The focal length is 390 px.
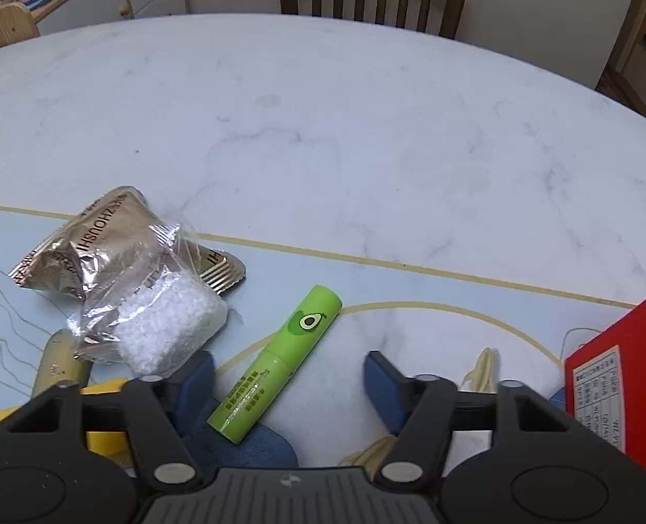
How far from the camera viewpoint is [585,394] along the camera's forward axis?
0.152 metres

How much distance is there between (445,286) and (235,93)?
0.214 metres

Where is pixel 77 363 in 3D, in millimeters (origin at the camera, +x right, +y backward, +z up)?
(-115, -152, -48)

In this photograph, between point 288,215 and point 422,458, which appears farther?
point 288,215

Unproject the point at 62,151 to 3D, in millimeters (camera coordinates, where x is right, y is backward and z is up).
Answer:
(-203, -247, 89)

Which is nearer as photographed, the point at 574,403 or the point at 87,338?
the point at 87,338

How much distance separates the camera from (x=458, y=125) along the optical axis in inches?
10.81

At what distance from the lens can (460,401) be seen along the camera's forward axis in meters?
0.088

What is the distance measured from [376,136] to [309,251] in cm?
10.7

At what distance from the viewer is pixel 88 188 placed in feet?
0.744

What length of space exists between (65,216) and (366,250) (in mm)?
194

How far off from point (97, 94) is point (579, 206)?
41.5 cm

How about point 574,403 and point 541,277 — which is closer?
point 574,403

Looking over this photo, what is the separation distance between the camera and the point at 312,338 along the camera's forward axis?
0.555 feet

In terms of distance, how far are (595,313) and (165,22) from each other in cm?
50.2

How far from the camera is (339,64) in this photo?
1.021 feet

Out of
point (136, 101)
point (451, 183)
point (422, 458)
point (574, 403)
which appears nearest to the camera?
point (422, 458)

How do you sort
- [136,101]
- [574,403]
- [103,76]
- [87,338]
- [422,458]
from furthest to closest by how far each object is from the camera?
[103,76] → [136,101] → [574,403] → [87,338] → [422,458]

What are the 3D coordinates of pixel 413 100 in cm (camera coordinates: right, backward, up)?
(7.5, -28.8, 12.9)

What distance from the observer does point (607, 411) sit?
13.1 cm

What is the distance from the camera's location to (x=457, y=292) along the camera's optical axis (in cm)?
19.9

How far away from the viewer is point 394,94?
29.0cm
